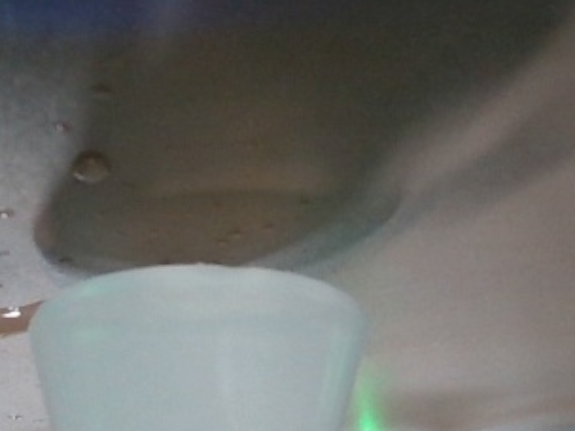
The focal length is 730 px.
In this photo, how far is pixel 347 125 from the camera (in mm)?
115

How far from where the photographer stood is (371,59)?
0.324ft

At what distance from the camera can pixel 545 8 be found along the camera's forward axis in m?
0.094

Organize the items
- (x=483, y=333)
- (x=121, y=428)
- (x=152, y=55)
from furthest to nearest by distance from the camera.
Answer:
(x=483, y=333) > (x=121, y=428) > (x=152, y=55)

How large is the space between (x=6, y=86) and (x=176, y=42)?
22 mm

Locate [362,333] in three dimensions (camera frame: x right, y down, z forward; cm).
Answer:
(1.4, 2.3, 13.8)

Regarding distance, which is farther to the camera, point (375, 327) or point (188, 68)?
point (375, 327)

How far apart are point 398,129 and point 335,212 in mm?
33

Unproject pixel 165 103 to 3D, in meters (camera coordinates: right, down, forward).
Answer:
(-0.017, -0.015, 0.101)

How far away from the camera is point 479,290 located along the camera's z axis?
0.222 meters

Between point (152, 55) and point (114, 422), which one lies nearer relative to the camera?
point (152, 55)

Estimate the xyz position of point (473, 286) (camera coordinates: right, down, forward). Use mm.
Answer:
(55, 21, 218)

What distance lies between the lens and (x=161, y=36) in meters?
0.088

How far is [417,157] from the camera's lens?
0.129 m

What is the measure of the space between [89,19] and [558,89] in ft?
0.228

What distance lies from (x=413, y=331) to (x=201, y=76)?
7.48 inches

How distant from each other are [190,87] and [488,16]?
3.9 cm

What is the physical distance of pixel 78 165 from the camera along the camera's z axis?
114mm

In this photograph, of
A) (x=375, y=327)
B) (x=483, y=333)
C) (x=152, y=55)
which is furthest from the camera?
(x=483, y=333)

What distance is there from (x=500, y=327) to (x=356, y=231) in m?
0.149

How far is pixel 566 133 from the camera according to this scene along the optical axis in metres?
0.128

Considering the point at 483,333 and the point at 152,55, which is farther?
the point at 483,333

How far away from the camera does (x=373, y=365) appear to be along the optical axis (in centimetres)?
32.9
